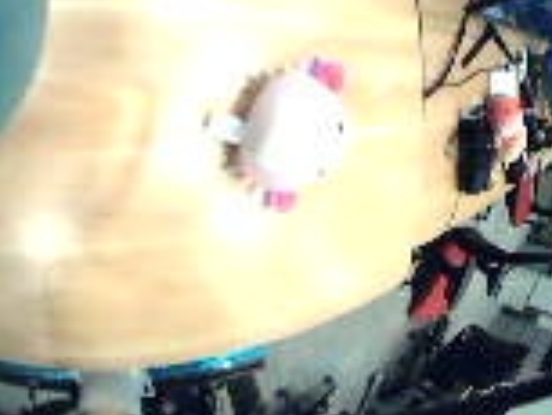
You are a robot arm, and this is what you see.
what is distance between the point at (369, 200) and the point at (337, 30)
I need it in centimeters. 26.8
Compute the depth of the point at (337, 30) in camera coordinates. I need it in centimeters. 31.6
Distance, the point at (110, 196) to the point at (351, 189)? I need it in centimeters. 32.6
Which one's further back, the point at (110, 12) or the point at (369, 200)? point at (369, 200)
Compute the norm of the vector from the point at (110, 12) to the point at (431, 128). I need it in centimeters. 62.2
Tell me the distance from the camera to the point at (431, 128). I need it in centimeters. 53.8
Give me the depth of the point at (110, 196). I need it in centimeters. 27.3
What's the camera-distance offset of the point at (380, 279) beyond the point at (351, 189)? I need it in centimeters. 11.3
